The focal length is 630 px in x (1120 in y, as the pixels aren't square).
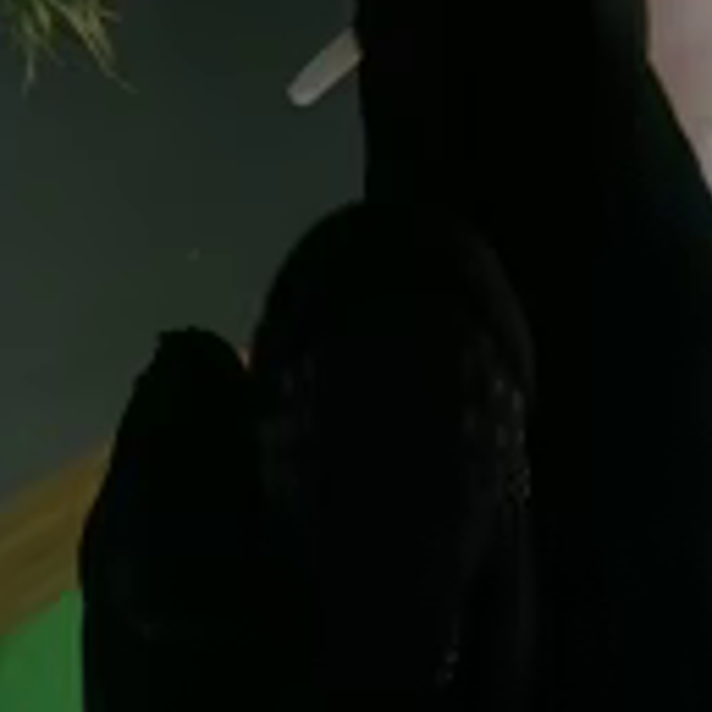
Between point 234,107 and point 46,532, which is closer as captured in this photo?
point 234,107

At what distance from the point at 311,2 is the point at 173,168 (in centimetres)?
5.1

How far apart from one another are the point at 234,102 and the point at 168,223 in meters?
0.038

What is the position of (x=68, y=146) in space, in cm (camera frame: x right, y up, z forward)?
(-7.3, 3.0, 17.0)

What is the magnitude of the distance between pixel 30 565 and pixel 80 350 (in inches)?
5.28

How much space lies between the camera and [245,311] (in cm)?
27.4

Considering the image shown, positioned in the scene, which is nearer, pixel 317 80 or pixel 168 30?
pixel 168 30

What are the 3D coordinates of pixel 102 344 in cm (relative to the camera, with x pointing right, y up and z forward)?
(-9.1, 0.2, 23.6)

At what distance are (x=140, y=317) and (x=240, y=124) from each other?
0.216ft

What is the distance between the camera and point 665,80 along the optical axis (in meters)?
0.345

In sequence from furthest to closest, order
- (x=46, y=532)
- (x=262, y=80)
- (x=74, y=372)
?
(x=46, y=532) → (x=74, y=372) → (x=262, y=80)

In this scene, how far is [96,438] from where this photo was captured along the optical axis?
279mm

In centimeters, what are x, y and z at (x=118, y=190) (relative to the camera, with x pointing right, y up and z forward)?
(-6.8, 2.7, 19.0)

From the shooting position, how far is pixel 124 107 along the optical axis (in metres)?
0.171

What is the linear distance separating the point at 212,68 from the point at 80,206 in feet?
0.147

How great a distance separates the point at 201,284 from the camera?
0.243 meters

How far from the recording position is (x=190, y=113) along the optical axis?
0.604 ft

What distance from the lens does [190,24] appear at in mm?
164

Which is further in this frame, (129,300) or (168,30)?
(129,300)

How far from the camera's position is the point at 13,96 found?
0.503 ft

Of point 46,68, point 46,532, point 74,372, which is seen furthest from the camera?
point 46,532

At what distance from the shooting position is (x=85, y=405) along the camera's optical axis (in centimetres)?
25.8
